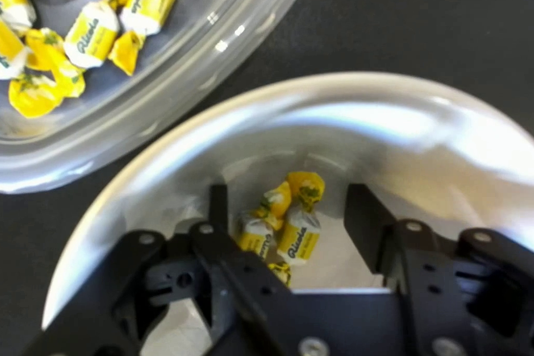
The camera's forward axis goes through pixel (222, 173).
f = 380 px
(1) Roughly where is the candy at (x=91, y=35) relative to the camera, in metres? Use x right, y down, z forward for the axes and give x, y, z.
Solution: [-0.049, -0.051, 0.142]
